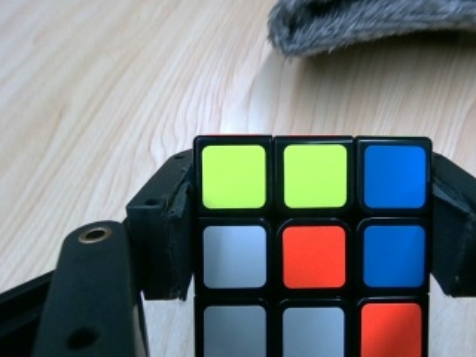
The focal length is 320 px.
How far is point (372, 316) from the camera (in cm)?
8.1
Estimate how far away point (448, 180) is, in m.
0.083
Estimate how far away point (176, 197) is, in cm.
7.9
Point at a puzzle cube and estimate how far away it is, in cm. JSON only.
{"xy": [313, 246], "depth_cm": 8.2}
